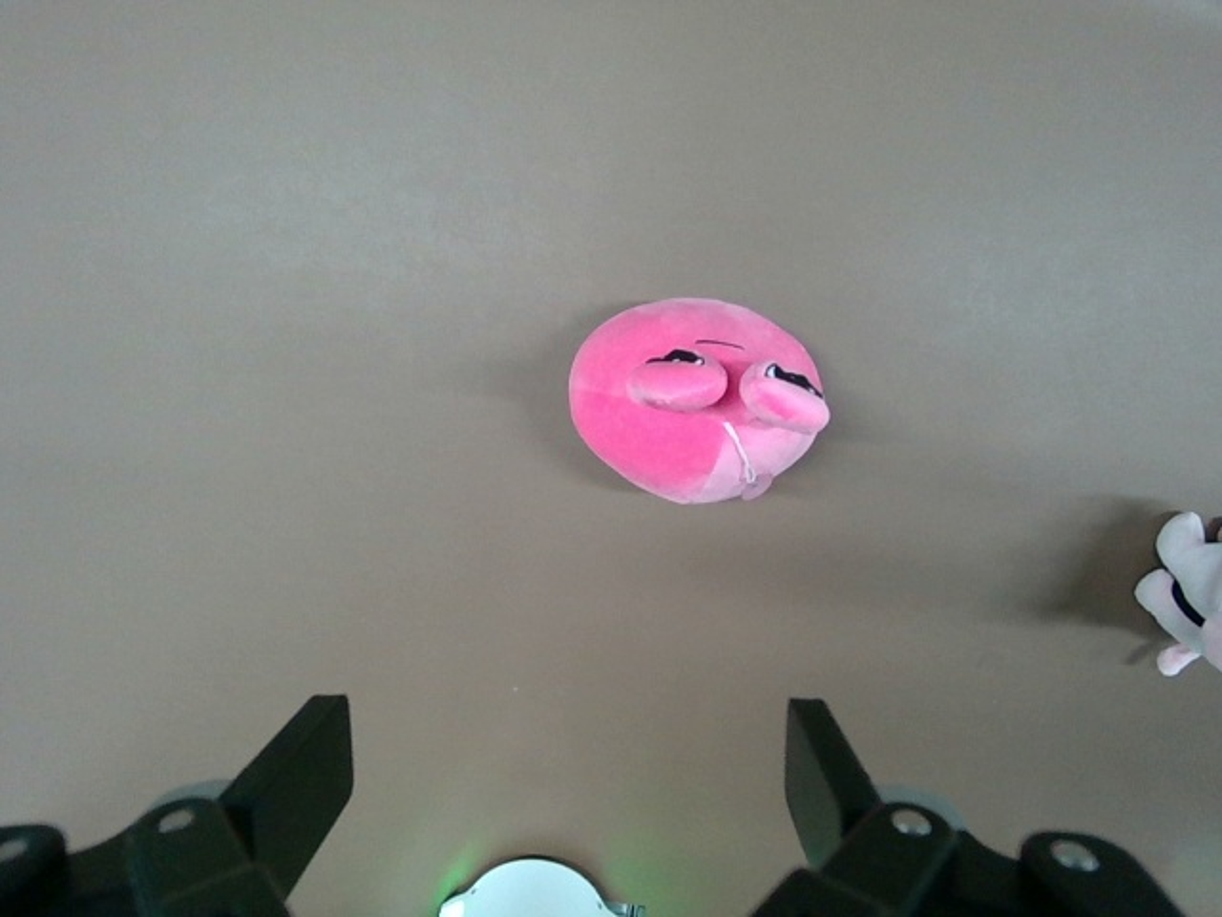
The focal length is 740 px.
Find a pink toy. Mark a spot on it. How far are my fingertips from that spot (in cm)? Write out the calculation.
Where the fingertips would meet: pixel (569, 746), depth ≈ 16.4 cm
Pink toy: pixel (697, 400), depth ≈ 44.3 cm
Ahead = object depth − fingertip depth = 44.3 − 16.4 = 27.9 cm
Right of the fingertips ≈ 5.9 cm
Down from the fingertips ≈ -10.2 cm
Total distance = √(ahead² + right² + down²) = √(27.9² + 5.9² + (-10.2)²) = 30.3 cm
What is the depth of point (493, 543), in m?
0.644
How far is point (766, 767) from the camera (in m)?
0.679
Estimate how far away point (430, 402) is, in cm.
62.1
